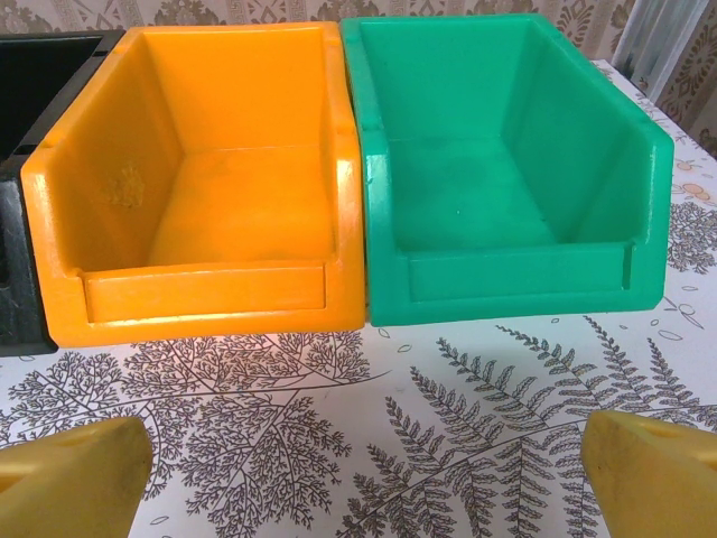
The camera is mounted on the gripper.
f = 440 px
| depth of the yellow-orange bin at 202,192 | 0.27m |
| estimated depth of the black bin at 24,101 | 0.27m |
| depth order the spot at pixel 604,501 vs the green bin at 504,169 - farther | The green bin at 504,169 |
| the spot at pixel 408,196 camera depth | 0.26m |
